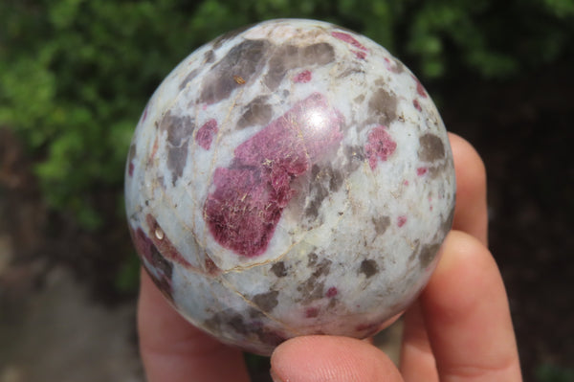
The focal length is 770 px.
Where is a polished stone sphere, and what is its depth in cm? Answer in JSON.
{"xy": [289, 186], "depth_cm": 13.9}
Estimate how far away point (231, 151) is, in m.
0.141
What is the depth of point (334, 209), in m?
0.140
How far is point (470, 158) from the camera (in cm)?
18.8
